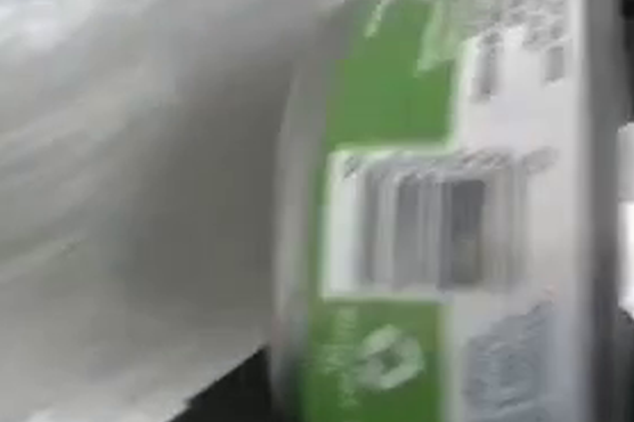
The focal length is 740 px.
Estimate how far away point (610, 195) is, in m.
0.07
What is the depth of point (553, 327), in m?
0.07
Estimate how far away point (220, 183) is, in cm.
11.4
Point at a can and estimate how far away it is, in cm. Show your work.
Position in the image: (450, 359)
Edge pixels: (277, 294), (616, 294)
Span in pixels = 616 − 277 = 339 px
Physical span ≈ 3.3 cm
Depth = focal length × physical span ÷ span in pixels = 740 × 3.3 ÷ 339 = 7.2 cm
